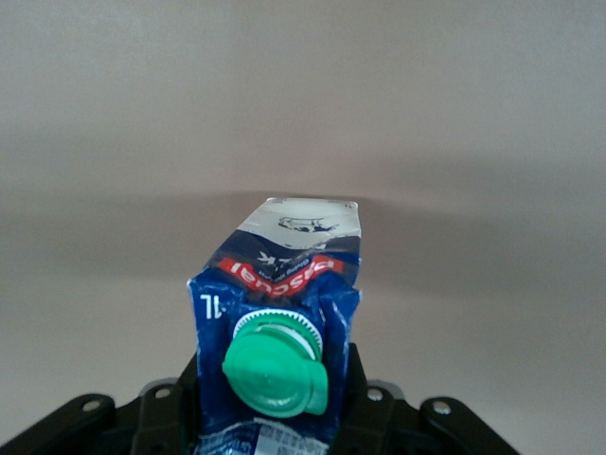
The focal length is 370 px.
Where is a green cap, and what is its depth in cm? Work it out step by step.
Location: (275, 370)
Edges: (275, 309), (275, 416)
Size in the image = 416 - 309 = 107 px
Real size ~ 3.4 cm
Depth = focal length * real size / size in the image = 370 * 3.4 / 107 = 11.8 cm
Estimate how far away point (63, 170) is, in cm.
34.6
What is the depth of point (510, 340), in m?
0.404
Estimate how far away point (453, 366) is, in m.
0.418
